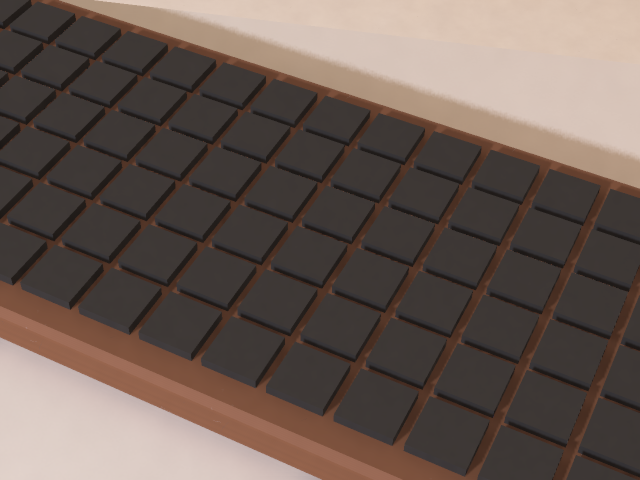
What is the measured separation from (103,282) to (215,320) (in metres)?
0.03

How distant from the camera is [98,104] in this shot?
1.184ft

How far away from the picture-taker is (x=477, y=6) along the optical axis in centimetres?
206.9

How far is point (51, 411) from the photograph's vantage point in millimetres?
295

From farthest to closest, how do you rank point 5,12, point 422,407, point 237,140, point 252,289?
point 5,12, point 237,140, point 252,289, point 422,407

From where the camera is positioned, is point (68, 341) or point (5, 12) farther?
point (5, 12)

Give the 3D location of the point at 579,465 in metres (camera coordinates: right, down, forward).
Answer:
(0.062, 0.054, 0.266)

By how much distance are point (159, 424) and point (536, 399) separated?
9.8 cm

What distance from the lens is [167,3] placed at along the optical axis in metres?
2.06

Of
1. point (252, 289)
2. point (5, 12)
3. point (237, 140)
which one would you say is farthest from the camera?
point (5, 12)

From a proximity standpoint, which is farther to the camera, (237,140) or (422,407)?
(237,140)

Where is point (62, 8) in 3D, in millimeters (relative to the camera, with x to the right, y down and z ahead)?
(-92, -83, 398)

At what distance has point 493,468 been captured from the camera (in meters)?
0.27

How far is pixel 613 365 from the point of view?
0.942ft

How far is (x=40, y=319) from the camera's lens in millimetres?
298

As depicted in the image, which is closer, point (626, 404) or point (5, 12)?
point (626, 404)

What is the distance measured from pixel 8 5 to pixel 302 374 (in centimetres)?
19.2

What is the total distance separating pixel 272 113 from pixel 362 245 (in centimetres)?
6.2

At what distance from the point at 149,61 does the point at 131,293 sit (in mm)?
103

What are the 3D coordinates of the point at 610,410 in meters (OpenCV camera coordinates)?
(0.072, 0.042, 0.277)

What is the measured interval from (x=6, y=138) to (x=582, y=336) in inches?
7.23

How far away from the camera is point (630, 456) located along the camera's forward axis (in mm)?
268

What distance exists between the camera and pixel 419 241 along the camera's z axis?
31.7 centimetres
